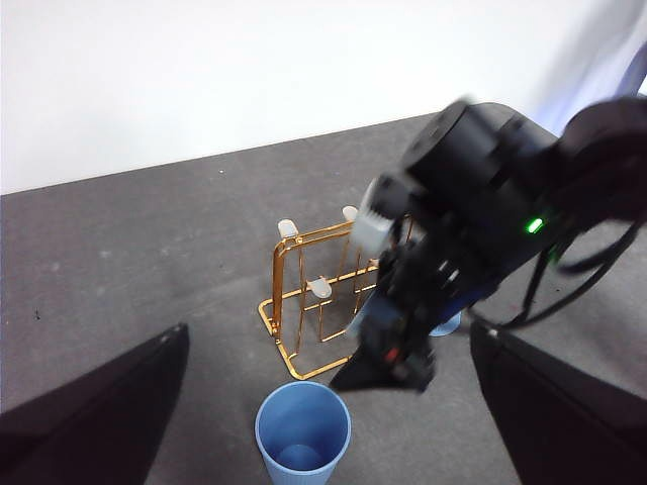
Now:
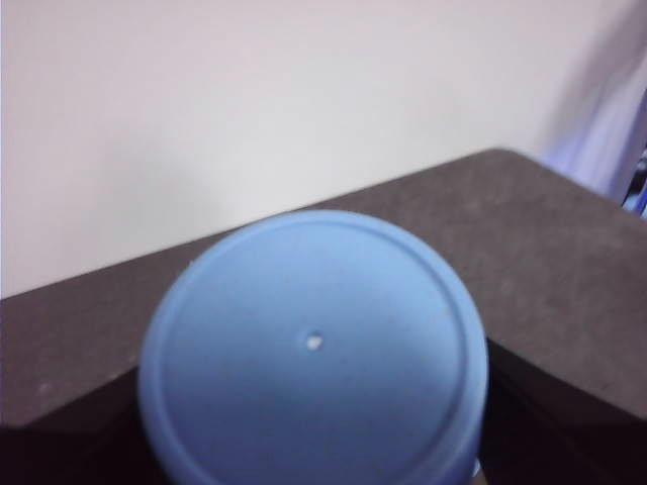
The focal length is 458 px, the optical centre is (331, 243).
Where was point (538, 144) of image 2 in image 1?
[531, 98]
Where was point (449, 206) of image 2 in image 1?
hidden
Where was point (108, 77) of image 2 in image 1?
out of view
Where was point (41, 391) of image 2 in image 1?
[101, 257]
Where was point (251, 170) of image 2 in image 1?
[279, 91]
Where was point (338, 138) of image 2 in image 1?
[357, 71]
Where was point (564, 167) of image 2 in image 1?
[550, 125]
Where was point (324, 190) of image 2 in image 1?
[338, 119]
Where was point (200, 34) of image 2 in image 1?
out of view
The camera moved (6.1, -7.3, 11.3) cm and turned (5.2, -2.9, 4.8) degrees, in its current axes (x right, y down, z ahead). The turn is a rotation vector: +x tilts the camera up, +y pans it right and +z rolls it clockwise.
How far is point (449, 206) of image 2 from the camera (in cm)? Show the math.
Same point in image 1: hidden, so can't triangulate
Depth ≈ 87.5 cm
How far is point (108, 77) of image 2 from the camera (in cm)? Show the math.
Same point in image 1: out of view, so can't triangulate
Depth ≈ 58.5 cm
